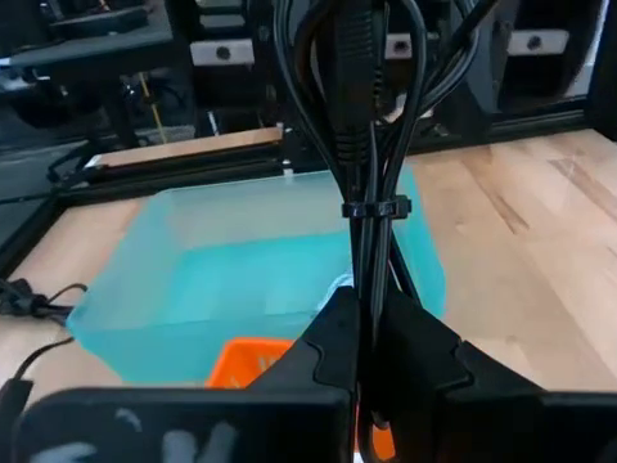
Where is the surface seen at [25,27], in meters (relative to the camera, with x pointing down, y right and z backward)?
(-0.394, -0.547, -0.833)

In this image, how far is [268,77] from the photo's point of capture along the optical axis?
20.1 cm

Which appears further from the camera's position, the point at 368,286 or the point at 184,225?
the point at 184,225

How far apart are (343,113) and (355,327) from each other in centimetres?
4.4

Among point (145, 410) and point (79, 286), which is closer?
point (145, 410)

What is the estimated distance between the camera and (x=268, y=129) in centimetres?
68.5

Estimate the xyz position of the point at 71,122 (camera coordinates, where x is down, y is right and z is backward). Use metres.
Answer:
(-0.663, -1.444, -2.610)

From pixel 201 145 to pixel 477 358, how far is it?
0.660m

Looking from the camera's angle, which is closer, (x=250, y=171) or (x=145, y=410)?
(x=145, y=410)

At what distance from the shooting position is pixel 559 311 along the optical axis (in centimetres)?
30.1

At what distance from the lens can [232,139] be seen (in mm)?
674

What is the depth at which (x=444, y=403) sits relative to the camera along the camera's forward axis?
0.185ft

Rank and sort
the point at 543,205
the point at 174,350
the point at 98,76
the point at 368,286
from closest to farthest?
the point at 368,286 → the point at 174,350 → the point at 543,205 → the point at 98,76

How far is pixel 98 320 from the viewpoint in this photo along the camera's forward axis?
302 millimetres

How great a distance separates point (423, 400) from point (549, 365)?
254mm

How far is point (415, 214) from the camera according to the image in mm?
339

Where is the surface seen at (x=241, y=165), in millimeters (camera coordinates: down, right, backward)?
(-90, -91, -573)

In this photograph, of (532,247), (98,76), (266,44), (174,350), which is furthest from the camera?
(98,76)

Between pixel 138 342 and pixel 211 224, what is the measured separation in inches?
6.80

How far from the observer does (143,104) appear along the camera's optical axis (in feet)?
7.934

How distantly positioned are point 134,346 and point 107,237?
25.6 cm

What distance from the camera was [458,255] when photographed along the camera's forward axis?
0.372m

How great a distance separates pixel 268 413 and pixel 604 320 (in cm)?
33.7
